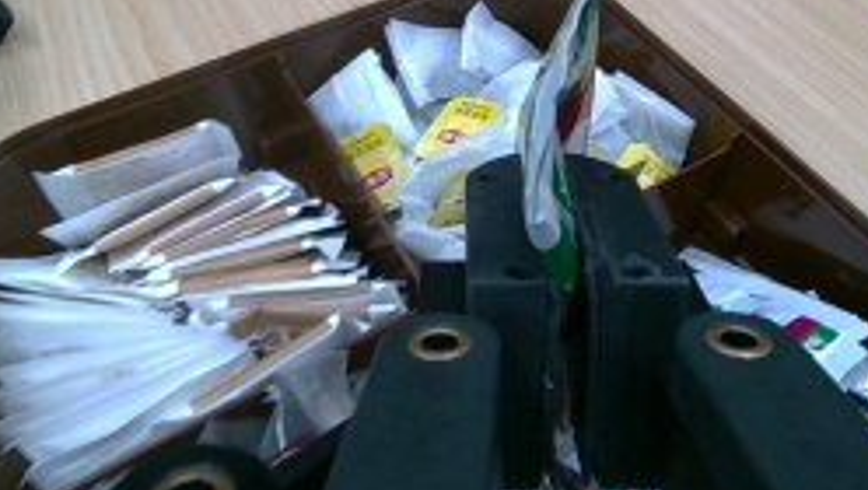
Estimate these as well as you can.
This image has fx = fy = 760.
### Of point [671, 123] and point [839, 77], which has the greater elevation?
Point [671, 123].

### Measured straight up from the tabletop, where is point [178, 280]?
4.1 centimetres.

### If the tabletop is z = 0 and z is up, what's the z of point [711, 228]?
1.6 centimetres.

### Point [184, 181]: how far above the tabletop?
4.1 centimetres.

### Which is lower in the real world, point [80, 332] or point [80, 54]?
Point [80, 54].

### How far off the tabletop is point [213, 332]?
5.5 centimetres.

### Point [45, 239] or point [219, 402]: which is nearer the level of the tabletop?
Point [45, 239].

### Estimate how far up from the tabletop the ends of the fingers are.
16.5 centimetres.

